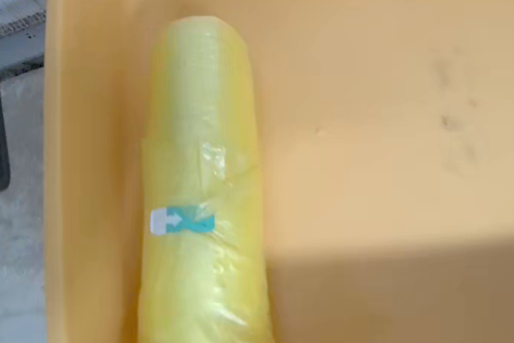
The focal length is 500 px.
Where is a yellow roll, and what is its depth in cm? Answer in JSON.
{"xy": [205, 322], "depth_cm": 18.4}
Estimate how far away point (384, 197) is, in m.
0.229
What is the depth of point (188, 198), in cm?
19.8
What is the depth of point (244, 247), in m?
0.195
